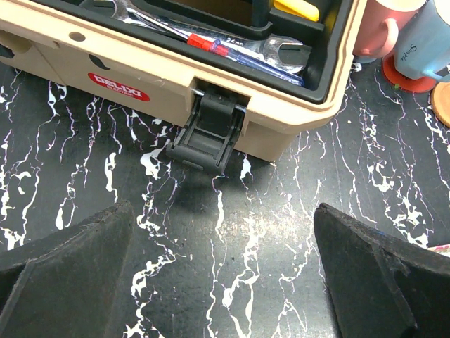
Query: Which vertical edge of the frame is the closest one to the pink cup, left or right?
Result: Right
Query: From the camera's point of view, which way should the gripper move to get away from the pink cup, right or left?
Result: Left
